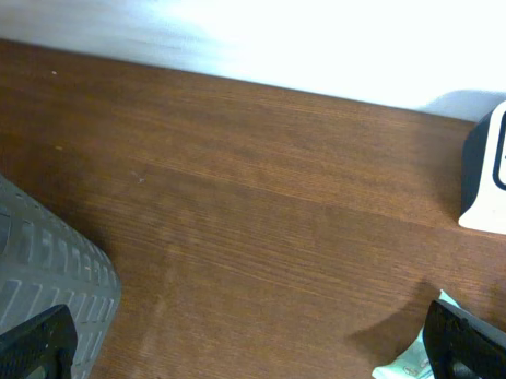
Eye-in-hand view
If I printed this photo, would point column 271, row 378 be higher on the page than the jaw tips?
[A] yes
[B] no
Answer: B
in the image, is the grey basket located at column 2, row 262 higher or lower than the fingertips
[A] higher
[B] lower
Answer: A
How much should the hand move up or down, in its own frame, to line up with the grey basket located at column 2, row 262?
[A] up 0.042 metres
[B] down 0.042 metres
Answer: B
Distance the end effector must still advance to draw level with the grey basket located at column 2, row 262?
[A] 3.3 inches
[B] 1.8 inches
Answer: A
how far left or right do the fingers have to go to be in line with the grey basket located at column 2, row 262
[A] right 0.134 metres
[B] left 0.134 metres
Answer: B
